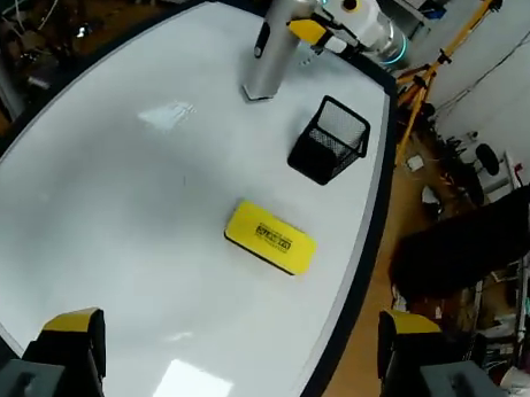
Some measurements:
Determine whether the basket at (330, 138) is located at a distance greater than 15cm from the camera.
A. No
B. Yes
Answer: B
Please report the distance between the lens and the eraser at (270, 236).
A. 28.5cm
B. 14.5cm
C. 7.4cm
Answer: A
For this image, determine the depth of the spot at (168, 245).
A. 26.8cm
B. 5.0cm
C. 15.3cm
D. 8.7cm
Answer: A
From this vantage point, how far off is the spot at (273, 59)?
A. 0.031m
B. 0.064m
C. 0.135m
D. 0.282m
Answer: D
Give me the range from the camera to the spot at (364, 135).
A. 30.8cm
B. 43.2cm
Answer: A
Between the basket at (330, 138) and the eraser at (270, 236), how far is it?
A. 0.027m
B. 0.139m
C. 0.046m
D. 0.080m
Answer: B
